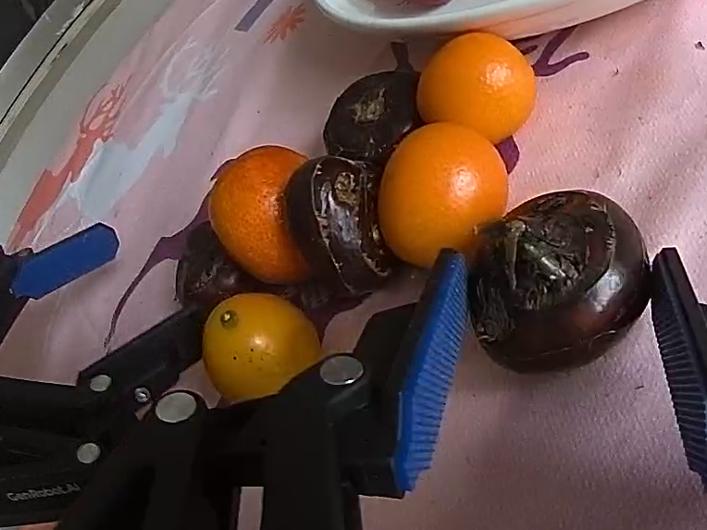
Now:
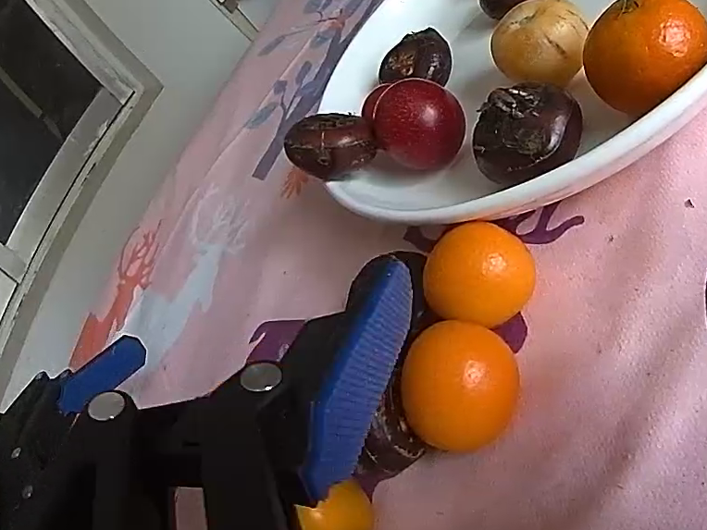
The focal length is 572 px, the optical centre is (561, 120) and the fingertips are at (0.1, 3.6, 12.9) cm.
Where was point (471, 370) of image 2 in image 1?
[461, 176]
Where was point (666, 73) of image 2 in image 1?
out of view
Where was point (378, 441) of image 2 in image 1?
[346, 245]
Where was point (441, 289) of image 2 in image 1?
[435, 89]
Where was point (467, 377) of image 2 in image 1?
[455, 183]
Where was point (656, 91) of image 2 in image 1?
out of view
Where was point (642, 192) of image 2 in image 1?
[651, 33]
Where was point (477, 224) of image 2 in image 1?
[479, 33]
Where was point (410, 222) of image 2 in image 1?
[406, 32]
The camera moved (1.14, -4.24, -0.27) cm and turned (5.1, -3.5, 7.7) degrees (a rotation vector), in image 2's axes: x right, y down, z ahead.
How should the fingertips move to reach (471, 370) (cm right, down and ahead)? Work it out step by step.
Match in image 1: (461, 176)
Lens distortion: too large to triangulate
Depth by eye ≈ 15.0 cm
Right of the camera ≈ -2.5 cm
Down from the camera ≈ 7.1 cm
From the fingertips = (right, down, depth) − fingertips = (-2.5, 7.1, 15.0) − (0.1, 3.6, 12.9) = (-2.6, 3.5, 2.1) cm
Between the fingers? no
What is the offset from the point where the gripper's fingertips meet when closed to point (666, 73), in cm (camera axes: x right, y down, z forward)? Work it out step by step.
Match in image 1: out of view, so can't triangulate
Depth by eye ≈ 18.1 cm
Right of the camera = (x − centre x) × depth / focal length = (666 − 561) × 18.1 / 572 = 3.3 cm
Down from the camera = (y − centre y) × depth / focal length = (73 − 120) × 18.1 / 572 = -1.5 cm
From the fingertips = (right, down, depth) − fingertips = (3.3, -1.5, 18.1) − (0.1, 3.6, 12.9) = (3.2, -5.1, 5.2) cm
Between the fingers? no
